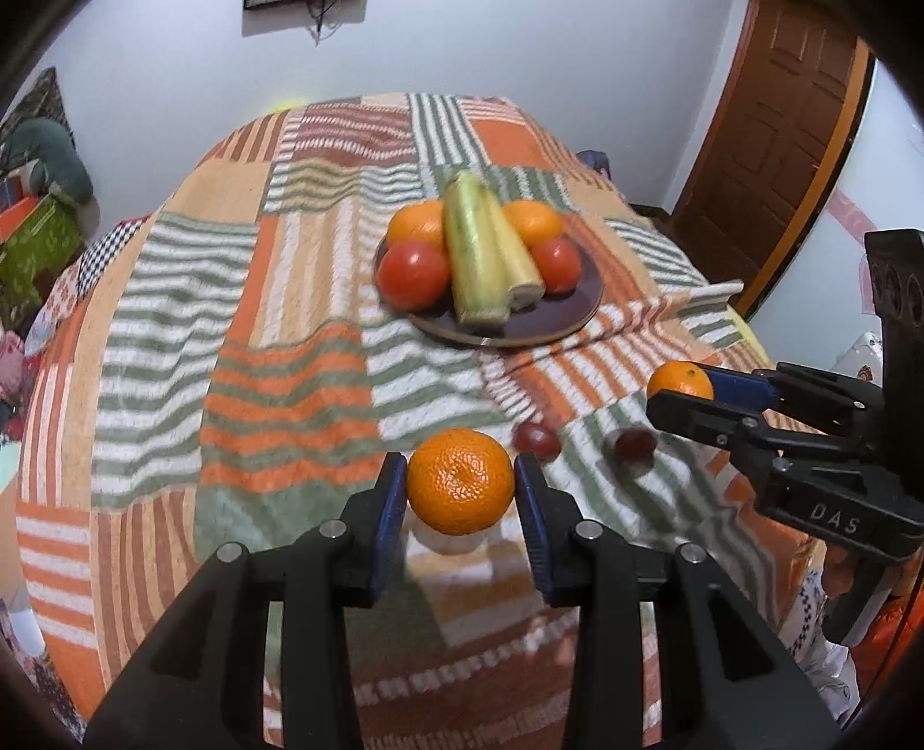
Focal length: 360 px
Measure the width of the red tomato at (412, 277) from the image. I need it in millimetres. Probably around 47 millimetres.
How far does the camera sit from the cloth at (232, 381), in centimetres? I'd say 19.5 centimetres.
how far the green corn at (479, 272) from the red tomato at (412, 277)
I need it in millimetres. That's roughly 44 millimetres.
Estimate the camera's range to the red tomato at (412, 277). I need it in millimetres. 225 millimetres.
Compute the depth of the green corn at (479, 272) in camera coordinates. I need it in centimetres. 22.4 centimetres.
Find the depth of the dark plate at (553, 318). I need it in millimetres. Somewhere near 257 millimetres.
